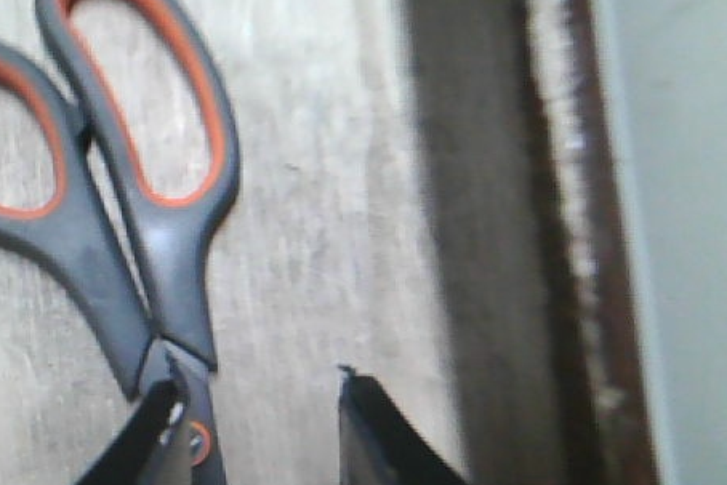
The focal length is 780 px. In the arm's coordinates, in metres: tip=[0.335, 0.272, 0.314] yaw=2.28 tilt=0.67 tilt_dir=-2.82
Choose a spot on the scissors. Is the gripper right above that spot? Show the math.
Scissors: at (124, 192)
Going straight down, the gripper lands at: (179, 433)
Gap right in the picture ≈ -0.015 m
Gap up in the picture ≈ 0.058 m
Picture right, in the arm's axes = (cos(yaw), sin(yaw)) = (cos(2.28), sin(2.28)) = (-0.651, 0.759)
Picture up, in the arm's axes = (-sin(yaw), cos(yaw)) = (-0.759, -0.651)
Move = gap right × picture right + gap up × picture up = -0.015 × (-0.651, 0.759) + 0.058 × (-0.759, -0.651) = (-0.034, -0.049) m
Goal = tip + move = (0.335, 0.272) + (-0.034, -0.049) = (0.301, 0.223) m
Distance to move = √((-0.034)² + (-0.049)²) = 0.060 m
Lined up (within 0.02 m)? 0.060 ≥ 0.02, so no
